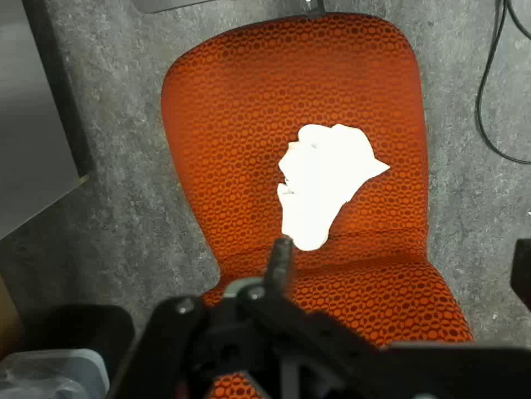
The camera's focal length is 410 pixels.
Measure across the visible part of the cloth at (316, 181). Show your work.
Physical size: about 24.9 cm
Edge pixels: (282, 221), (360, 130)
Size in the image = sqrt((360 - 282)^2 + (221 - 130)^2) = 120 px
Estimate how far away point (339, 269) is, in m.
0.808
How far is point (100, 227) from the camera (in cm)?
155.7
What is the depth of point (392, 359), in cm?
8.1
